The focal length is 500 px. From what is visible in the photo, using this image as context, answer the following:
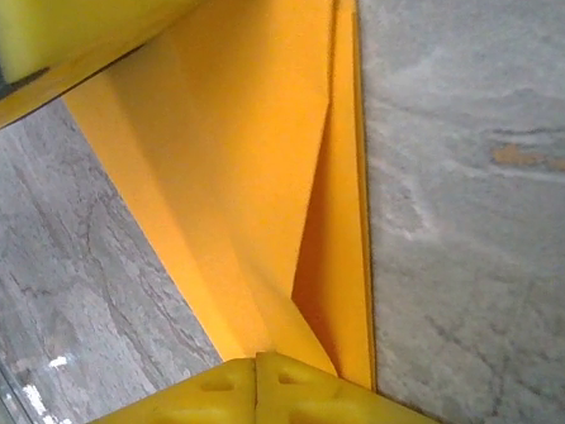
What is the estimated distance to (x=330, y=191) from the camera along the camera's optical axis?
74 millimetres

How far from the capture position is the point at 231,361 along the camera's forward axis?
3.46 inches

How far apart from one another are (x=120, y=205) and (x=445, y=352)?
0.086 metres

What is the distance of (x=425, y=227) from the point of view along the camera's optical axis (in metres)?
0.067

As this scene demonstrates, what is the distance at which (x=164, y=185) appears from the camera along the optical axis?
0.105 m

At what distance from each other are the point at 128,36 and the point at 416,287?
0.173 ft

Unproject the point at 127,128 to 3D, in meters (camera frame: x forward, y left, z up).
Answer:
(0.109, 0.035, 0.019)

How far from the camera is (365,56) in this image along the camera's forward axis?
66mm

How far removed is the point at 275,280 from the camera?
8.6cm

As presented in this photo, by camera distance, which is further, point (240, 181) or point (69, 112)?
point (69, 112)

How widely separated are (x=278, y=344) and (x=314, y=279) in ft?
0.061

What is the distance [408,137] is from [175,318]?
7.7cm

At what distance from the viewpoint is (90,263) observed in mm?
147

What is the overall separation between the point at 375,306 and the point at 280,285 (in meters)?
0.017

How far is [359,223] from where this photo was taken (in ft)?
0.236

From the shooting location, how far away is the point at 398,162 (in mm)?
67

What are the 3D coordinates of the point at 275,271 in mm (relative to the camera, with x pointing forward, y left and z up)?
(86, 1, -10)

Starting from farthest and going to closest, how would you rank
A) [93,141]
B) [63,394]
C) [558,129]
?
[63,394] > [93,141] > [558,129]

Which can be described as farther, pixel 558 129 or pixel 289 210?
pixel 289 210

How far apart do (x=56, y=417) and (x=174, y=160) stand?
6.73 inches

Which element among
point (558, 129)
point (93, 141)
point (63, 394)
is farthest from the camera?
point (63, 394)

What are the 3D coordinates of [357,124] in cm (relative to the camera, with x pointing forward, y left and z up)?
(6.8, -1.0, 1.2)
